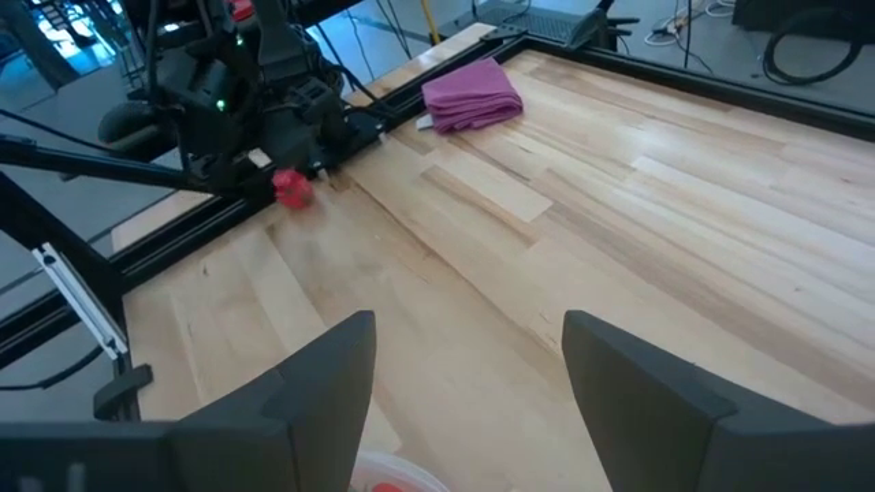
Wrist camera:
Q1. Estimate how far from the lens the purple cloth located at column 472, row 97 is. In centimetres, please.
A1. 63.1

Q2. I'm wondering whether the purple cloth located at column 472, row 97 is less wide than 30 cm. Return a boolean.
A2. True

